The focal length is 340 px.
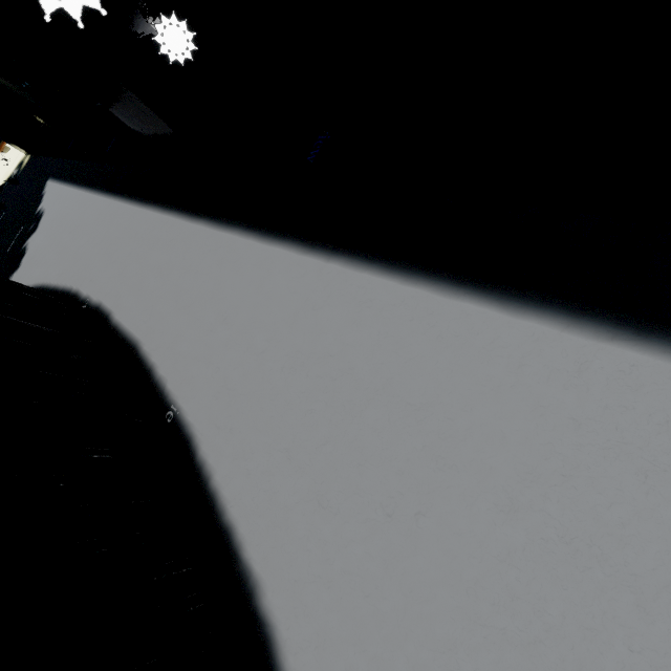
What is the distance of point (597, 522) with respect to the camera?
1.24 m

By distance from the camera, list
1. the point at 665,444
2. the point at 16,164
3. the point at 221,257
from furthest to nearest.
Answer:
the point at 16,164 > the point at 221,257 > the point at 665,444

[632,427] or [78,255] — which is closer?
[632,427]

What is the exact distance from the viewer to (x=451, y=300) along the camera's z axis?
71.5 inches

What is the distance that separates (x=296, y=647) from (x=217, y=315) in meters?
2.19

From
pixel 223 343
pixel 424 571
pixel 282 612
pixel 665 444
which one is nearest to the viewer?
pixel 665 444

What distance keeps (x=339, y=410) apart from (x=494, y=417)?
0.81 m

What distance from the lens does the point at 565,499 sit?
131 centimetres

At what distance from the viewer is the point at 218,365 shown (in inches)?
102

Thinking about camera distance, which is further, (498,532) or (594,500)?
(498,532)

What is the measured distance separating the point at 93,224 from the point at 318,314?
185 inches

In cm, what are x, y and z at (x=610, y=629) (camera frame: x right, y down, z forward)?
(93, 100, 114)

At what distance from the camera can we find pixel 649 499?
119cm

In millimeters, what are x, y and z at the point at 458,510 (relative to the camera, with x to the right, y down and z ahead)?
(541, 766, 1473)

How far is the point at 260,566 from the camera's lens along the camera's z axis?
1.86 metres

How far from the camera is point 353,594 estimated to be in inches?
62.0

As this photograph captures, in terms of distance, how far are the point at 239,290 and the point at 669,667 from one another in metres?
2.86

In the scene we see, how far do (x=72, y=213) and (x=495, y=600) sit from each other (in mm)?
7438

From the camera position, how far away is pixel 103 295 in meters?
4.04

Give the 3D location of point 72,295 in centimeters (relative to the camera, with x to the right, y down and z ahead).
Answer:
(-355, -55, 453)

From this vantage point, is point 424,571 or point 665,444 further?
point 424,571

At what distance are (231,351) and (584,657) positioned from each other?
2.38 m

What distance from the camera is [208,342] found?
274cm
